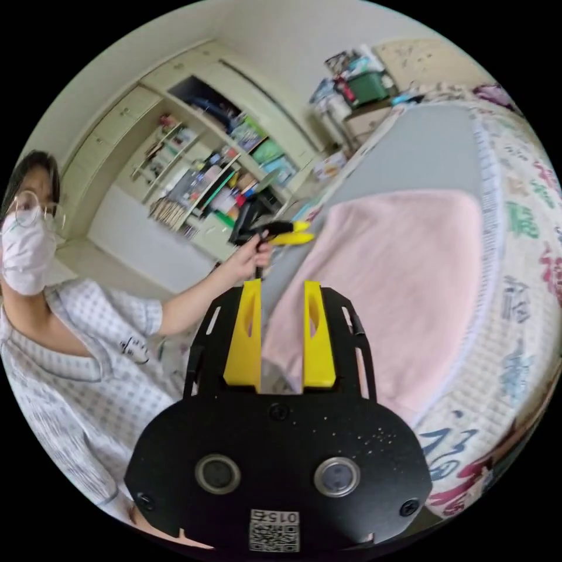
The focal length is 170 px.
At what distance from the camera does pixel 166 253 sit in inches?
93.53

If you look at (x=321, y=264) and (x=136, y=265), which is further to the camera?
(x=136, y=265)

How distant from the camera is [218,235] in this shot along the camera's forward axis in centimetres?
211.2

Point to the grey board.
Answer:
[421,152]

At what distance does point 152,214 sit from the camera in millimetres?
1637

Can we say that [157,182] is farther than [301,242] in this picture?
Yes

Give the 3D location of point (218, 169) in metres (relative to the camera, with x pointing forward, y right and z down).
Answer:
(1.743, -0.825, -1.518)

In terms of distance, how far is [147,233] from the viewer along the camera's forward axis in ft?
6.825

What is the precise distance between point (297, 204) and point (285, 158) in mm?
844

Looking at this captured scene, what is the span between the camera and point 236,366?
0.065 m

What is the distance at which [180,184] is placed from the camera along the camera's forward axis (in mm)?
1803

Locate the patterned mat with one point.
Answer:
(521,327)

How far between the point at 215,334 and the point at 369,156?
82.9 cm

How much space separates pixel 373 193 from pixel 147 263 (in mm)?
3192

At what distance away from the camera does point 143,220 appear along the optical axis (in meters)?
1.956

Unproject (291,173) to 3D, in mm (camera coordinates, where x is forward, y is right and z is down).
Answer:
(2199, 131, -1734)

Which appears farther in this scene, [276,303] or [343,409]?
[276,303]

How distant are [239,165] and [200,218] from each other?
90.0 centimetres

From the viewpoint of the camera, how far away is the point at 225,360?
0.067 m
